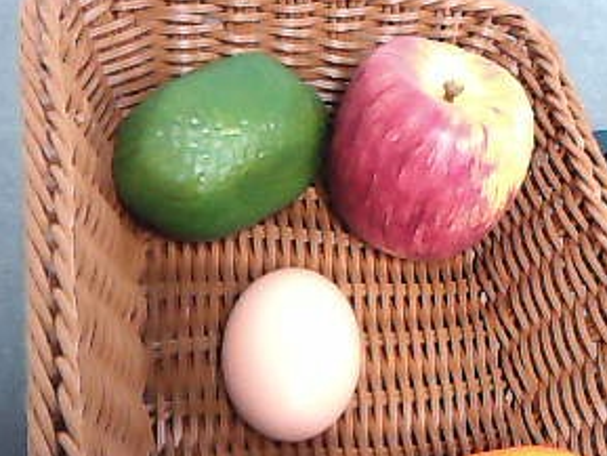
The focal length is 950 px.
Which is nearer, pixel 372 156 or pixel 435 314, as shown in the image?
pixel 372 156

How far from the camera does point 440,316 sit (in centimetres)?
35.3

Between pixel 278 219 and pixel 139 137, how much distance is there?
7.0cm

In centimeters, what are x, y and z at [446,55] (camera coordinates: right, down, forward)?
(5.0, -6.0, 33.9)

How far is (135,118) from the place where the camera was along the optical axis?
318 millimetres

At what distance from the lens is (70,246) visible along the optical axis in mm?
273

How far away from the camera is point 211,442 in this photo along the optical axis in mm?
303

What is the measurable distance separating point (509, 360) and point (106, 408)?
15.2 cm

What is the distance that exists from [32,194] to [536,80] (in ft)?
0.646

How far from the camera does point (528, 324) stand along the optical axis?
341mm

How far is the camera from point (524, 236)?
35.6cm

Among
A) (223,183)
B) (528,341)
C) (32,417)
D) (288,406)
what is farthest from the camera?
(528,341)

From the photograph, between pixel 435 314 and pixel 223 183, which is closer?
pixel 223 183

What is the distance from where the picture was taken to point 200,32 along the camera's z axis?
0.366 m

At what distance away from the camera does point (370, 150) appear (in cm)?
32.3

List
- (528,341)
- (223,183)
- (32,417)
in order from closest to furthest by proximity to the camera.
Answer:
(32,417), (223,183), (528,341)

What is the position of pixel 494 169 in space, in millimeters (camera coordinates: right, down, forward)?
(64, -20, 321)

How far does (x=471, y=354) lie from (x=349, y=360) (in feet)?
0.229

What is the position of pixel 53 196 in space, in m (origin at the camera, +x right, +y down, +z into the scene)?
(-0.072, -0.009, 0.285)

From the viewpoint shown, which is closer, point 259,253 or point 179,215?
point 179,215

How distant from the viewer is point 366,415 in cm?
32.1

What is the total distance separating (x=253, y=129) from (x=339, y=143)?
0.035 metres

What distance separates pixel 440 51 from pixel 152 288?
0.130 m
